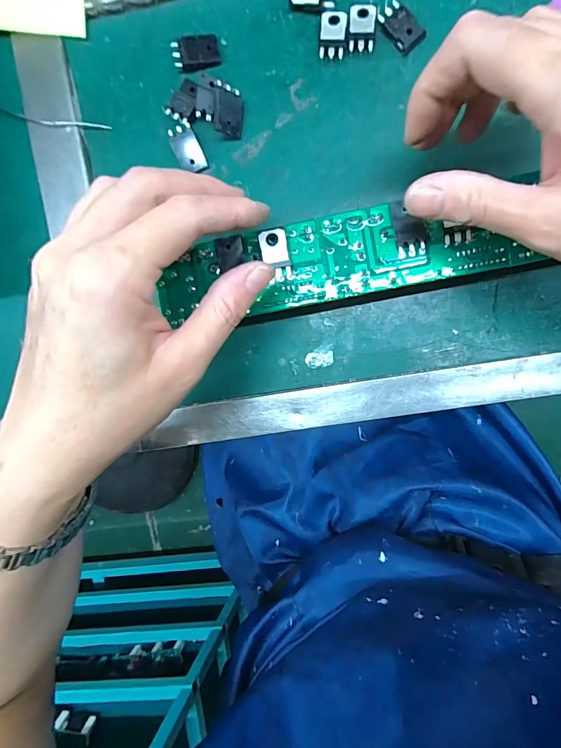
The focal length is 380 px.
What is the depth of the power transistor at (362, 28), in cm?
21.5
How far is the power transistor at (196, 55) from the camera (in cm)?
22.5
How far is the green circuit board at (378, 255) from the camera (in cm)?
20.5
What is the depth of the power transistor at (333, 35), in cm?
21.9
